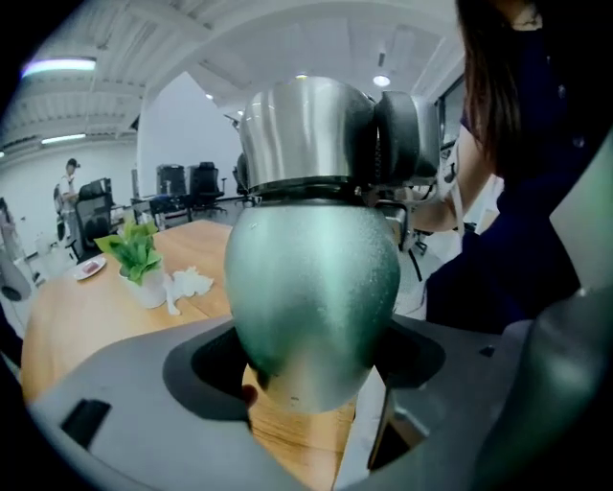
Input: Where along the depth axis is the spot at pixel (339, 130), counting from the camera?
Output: The spot at pixel (339, 130) has a depth from the camera of 4.3 cm.
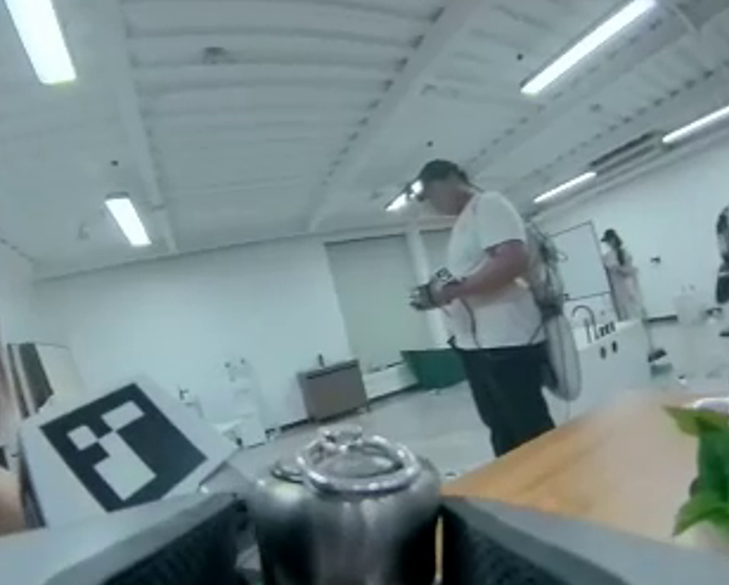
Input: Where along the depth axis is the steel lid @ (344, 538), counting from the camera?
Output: The steel lid @ (344, 538) has a depth from the camera of 6.3 cm.
